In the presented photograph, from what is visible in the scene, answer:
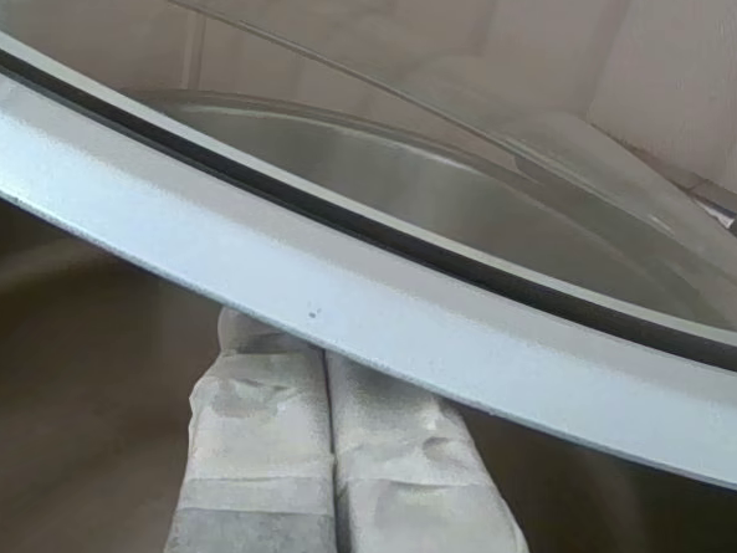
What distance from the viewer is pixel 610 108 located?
0.438 metres

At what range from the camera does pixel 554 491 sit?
0.300 m

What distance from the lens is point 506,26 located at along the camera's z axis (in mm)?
475

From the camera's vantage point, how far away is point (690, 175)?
1.327 feet

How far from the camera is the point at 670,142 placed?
1.374 feet

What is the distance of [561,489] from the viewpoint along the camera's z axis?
302 mm

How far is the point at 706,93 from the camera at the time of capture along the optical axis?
40.5 cm
